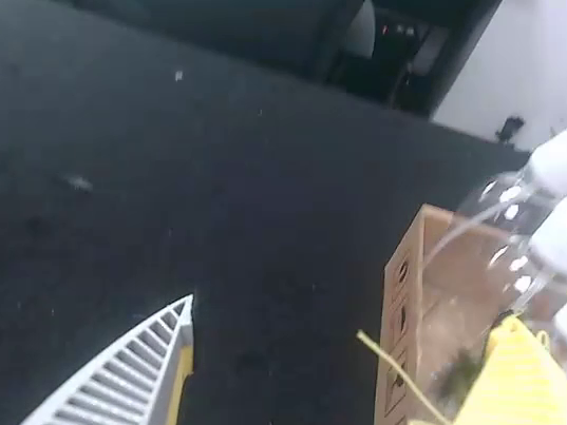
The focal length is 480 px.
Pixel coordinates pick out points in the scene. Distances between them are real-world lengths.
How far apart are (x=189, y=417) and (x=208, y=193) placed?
0.478ft

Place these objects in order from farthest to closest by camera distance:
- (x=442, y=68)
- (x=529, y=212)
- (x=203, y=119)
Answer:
(x=442, y=68), (x=203, y=119), (x=529, y=212)

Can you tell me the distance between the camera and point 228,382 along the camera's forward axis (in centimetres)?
22.0

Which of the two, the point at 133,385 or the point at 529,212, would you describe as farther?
the point at 529,212

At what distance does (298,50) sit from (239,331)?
0.542 m

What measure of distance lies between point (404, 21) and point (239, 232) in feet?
4.540

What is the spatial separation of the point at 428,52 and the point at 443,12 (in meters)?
0.120

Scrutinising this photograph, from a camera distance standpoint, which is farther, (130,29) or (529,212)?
(130,29)

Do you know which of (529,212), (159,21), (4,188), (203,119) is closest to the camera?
(529,212)

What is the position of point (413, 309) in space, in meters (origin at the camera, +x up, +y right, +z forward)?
(-0.044, 0.059, 0.224)

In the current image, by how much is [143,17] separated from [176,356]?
2.263 feet

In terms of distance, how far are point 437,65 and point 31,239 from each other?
4.967 ft

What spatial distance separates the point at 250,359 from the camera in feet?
0.760

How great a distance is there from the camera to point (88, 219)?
0.269 meters

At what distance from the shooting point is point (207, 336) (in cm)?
23.4

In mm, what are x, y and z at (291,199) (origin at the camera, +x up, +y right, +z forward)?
(9, 6, 325)

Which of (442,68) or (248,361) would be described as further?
(442,68)

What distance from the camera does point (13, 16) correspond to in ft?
1.332

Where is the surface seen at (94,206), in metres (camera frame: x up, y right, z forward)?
(0.004, -0.111, 0.277)

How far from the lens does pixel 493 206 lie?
0.195 m

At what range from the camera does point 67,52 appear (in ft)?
1.273

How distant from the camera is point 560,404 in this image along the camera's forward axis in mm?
91

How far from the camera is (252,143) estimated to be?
360 mm
